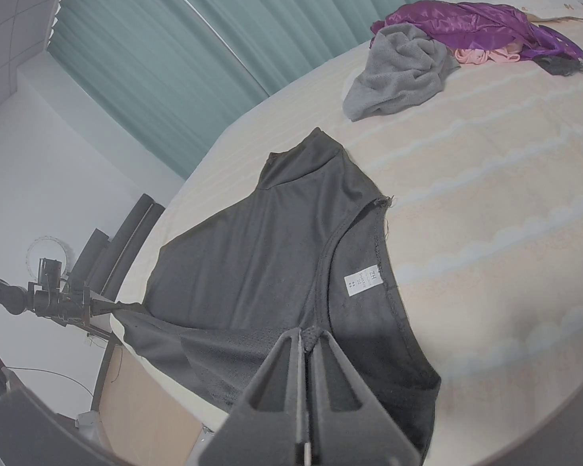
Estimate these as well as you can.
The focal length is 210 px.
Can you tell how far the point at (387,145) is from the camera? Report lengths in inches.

9.8 inches

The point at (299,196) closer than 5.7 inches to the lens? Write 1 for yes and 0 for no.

0

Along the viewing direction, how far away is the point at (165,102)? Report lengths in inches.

63.0 inches

